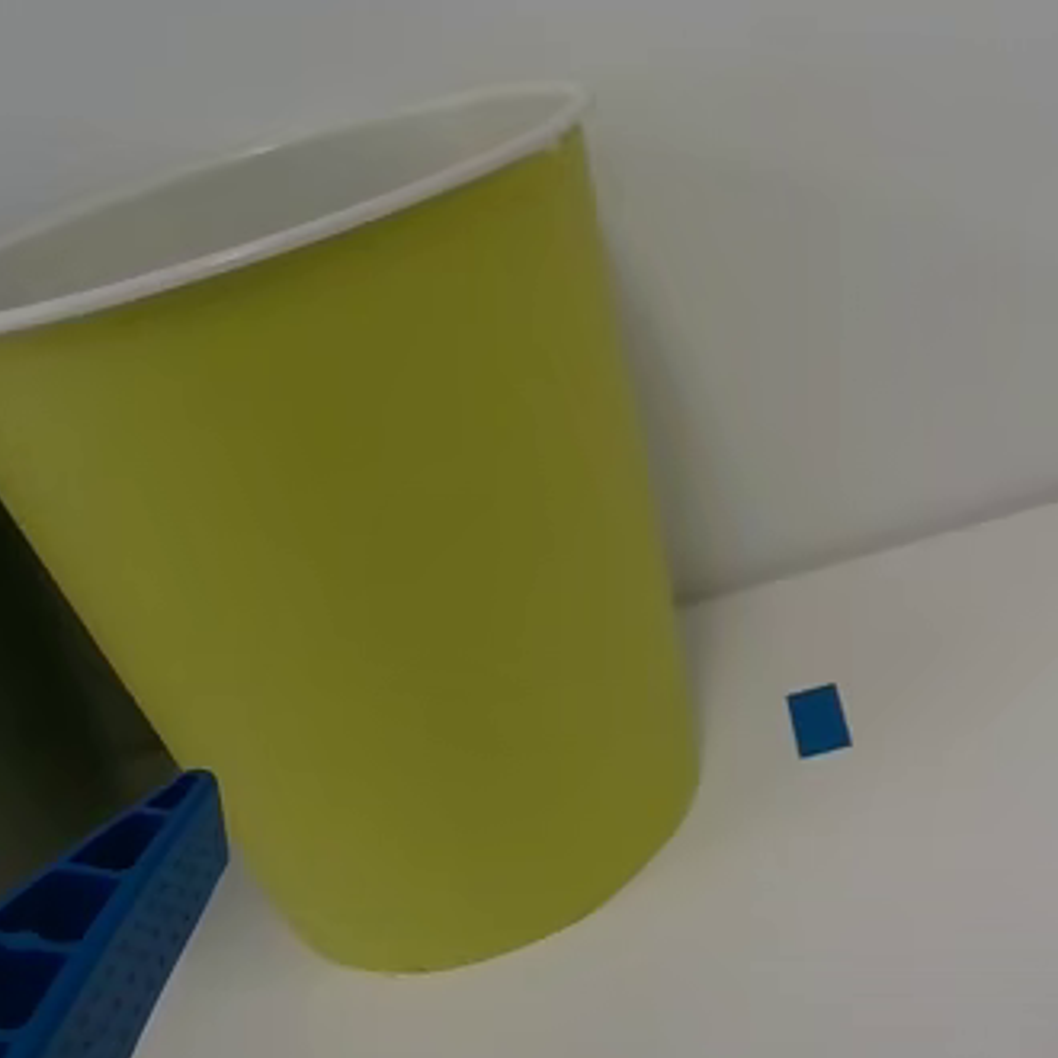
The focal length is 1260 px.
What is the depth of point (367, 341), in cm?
29.6
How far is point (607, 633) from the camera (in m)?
0.38
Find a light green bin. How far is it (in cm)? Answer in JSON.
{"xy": [383, 588], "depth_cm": 32.6}
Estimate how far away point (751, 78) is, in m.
0.46
